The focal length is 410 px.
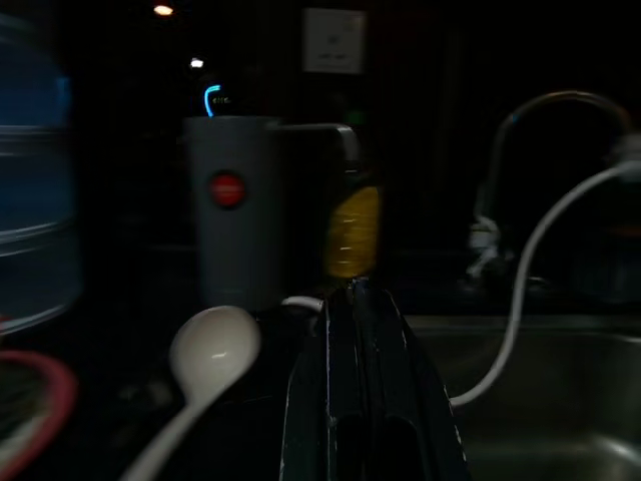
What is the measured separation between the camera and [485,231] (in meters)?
0.584

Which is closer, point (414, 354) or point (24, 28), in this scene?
point (414, 354)

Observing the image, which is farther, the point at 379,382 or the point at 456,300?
the point at 456,300

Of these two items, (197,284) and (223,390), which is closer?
(223,390)

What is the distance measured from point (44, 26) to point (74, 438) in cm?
38.9

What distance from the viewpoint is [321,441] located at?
6.2 cm

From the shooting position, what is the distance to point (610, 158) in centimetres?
53.2

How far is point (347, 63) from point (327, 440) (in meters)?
0.580

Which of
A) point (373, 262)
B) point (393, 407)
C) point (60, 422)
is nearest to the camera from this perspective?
point (393, 407)

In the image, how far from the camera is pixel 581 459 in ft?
1.915

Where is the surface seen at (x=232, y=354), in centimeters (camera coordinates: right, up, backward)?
(-7.7, -10.5, -35.7)

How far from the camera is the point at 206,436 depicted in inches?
11.63

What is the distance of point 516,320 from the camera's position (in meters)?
0.560

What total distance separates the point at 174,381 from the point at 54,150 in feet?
0.931

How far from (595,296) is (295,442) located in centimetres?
73.4

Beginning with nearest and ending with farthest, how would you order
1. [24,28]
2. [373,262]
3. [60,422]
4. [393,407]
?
[393,407]
[60,422]
[24,28]
[373,262]

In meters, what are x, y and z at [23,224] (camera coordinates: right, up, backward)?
(-0.315, 0.010, -0.429)

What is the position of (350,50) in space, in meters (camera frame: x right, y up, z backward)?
(0.042, 0.259, -0.569)

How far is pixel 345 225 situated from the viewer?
57.3cm

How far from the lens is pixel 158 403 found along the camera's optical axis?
12.24 inches

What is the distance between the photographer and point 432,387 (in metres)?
0.071

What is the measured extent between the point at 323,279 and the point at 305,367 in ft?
1.739

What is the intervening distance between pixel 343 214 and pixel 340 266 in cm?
7.5
